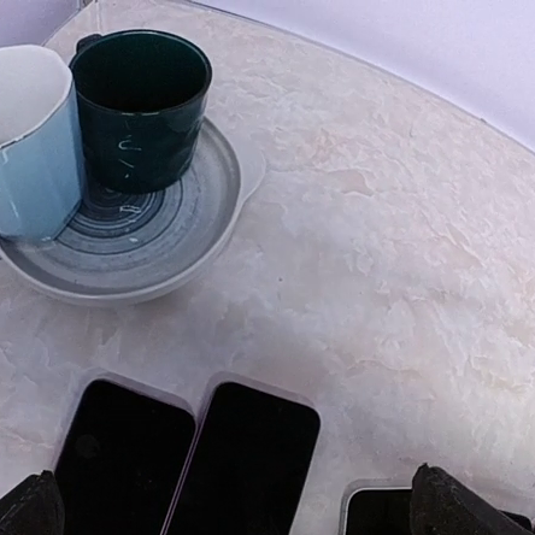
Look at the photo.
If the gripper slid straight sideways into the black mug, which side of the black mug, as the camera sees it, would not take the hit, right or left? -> left
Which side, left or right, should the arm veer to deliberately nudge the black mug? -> left
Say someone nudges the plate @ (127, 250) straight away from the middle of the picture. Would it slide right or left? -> left
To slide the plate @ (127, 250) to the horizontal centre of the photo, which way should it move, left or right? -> right
